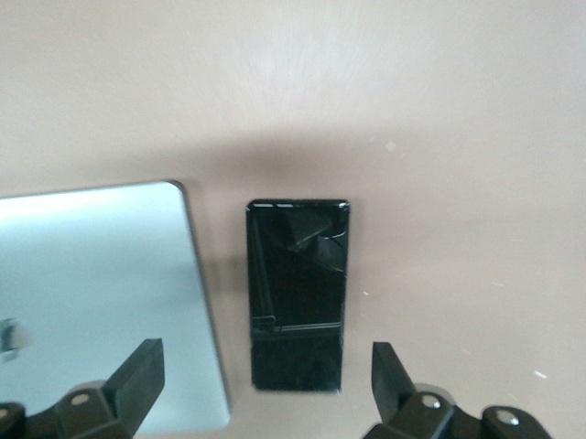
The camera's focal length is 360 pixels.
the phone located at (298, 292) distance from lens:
25.2 cm
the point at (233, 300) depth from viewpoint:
26.7 cm
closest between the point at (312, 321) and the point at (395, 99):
The point at (395, 99)
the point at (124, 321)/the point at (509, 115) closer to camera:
The point at (509, 115)
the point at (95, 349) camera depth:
26.9 cm
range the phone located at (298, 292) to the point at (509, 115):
18.1 cm
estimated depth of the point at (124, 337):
26.7 cm
